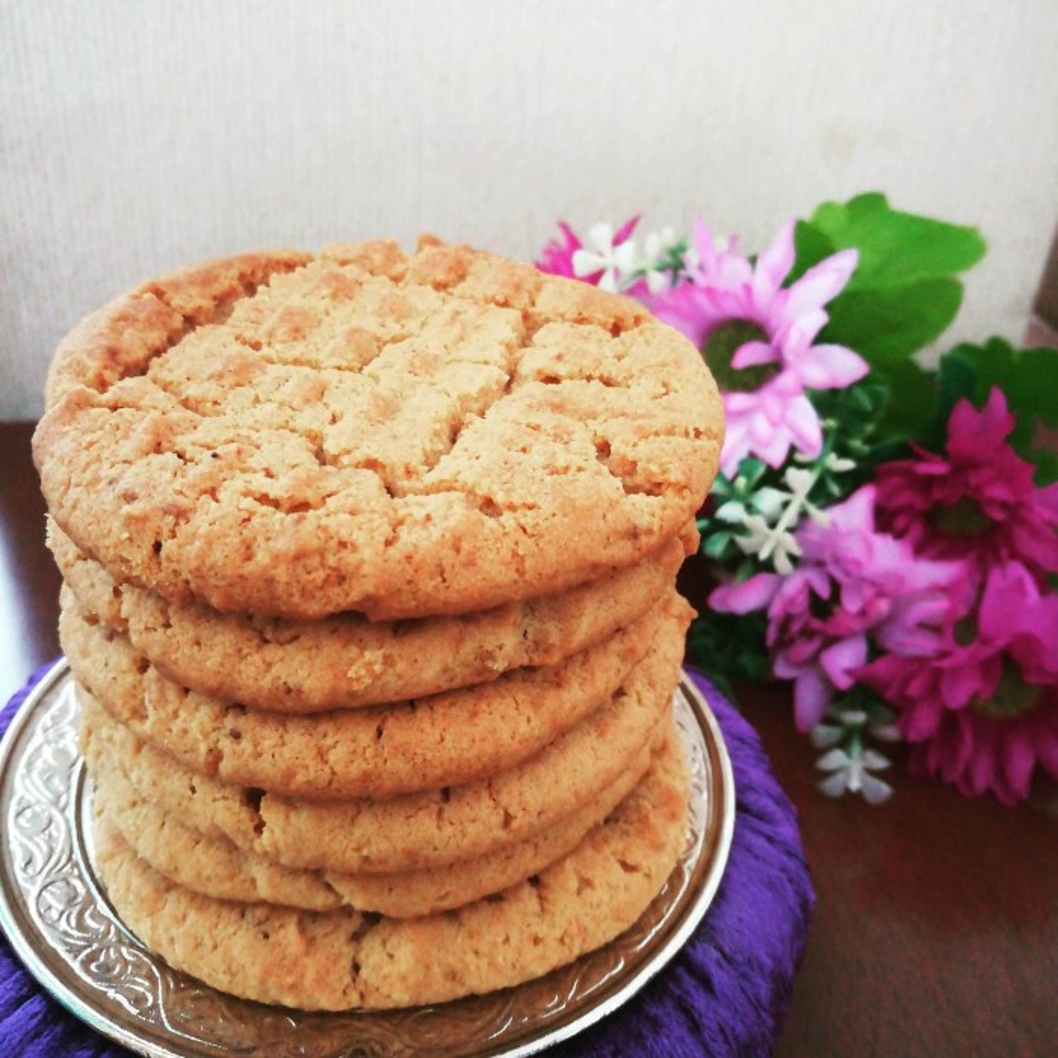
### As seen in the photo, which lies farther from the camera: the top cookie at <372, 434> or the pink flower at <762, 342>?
pink flower

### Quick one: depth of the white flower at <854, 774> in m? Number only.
0.288

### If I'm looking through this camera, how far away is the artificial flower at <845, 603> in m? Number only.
0.288

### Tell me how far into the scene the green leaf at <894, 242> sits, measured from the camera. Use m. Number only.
0.304

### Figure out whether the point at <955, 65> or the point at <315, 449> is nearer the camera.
point at <315, 449>

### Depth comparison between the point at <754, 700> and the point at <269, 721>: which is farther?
point at <754, 700>

